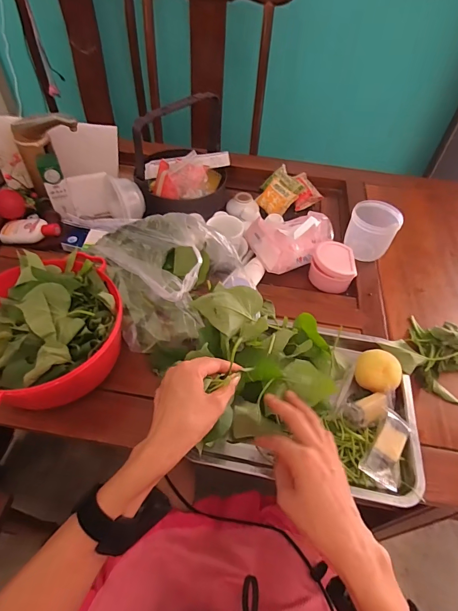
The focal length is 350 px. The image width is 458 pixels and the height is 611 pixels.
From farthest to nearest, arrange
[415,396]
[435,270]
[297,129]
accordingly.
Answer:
[297,129] > [435,270] > [415,396]

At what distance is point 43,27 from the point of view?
51.22 inches

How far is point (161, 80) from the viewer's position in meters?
1.400

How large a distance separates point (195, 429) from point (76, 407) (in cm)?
21.9

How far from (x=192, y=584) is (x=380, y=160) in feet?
5.233

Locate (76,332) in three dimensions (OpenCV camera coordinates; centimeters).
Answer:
(-20.1, 3.5, 46.2)

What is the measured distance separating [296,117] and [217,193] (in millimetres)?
861

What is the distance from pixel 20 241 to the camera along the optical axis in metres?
0.729

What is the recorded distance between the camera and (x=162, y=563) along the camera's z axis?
1.724 ft

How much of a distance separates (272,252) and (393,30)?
45.62 inches

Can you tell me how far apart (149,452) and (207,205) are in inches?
23.55

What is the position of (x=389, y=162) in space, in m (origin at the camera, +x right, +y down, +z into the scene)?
(0.688, -0.611, 1.501)

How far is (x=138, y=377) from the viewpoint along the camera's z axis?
0.514 m

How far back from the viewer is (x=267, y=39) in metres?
1.149

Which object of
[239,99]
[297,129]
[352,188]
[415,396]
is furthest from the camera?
[297,129]

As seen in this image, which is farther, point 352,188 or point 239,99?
point 239,99

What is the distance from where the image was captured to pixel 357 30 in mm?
1250

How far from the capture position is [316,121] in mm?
1454

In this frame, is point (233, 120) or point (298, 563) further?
point (233, 120)

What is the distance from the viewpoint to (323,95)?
55.06 inches

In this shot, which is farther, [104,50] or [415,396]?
[104,50]

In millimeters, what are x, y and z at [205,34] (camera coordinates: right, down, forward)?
(-78, -891, 1157)

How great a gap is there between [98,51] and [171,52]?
0.268 m
